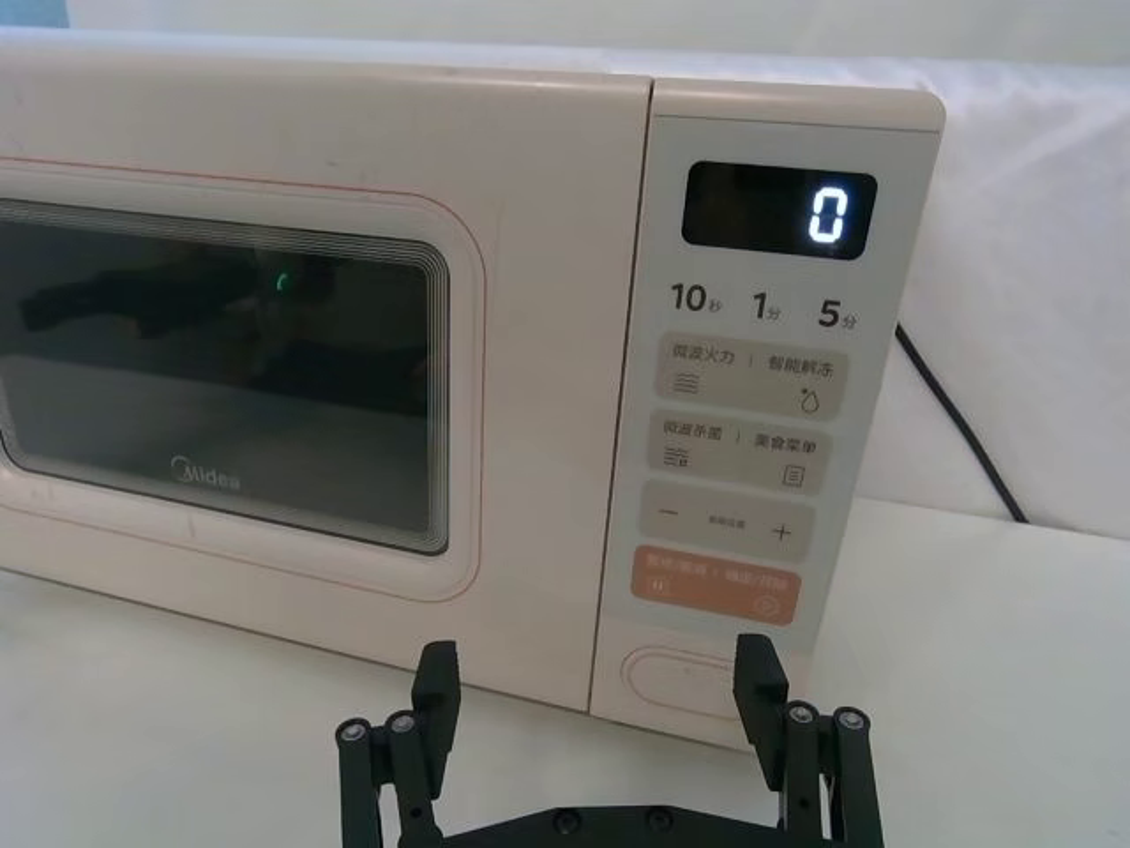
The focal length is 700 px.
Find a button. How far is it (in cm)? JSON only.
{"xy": [790, 380], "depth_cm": 21.5}
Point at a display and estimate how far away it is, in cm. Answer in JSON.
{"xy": [744, 207], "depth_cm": 20.1}
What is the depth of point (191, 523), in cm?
30.7
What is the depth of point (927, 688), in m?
0.331
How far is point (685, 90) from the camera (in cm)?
19.5
